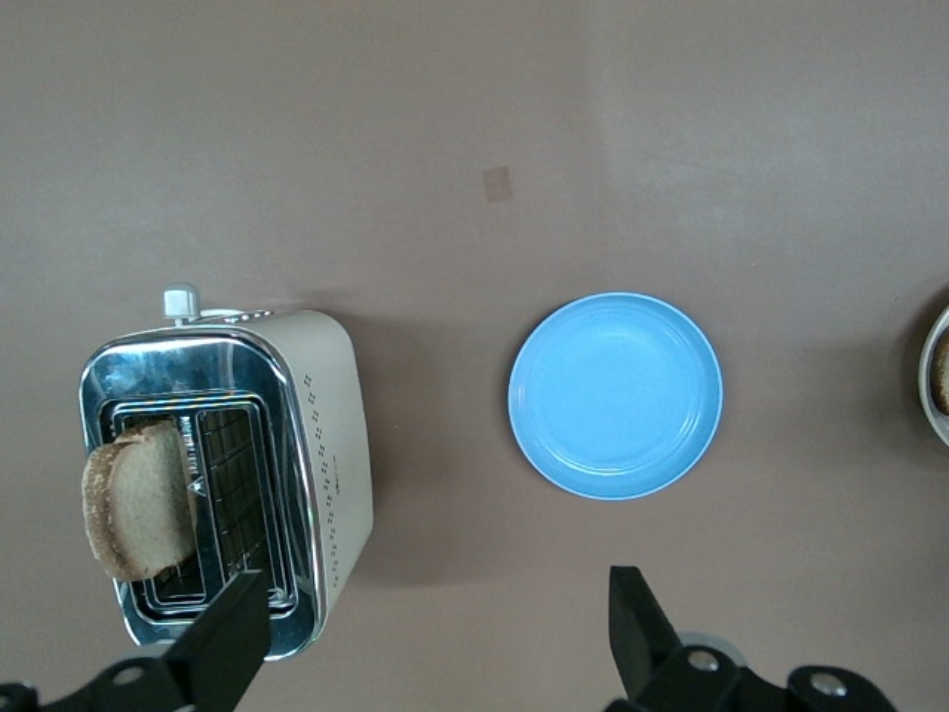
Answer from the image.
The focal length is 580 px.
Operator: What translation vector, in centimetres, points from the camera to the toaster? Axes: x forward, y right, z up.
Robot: (37.9, -14.6, -1.6)
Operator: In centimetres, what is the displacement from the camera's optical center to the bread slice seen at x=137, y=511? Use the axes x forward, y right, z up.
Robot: (36.9, -22.1, -9.6)
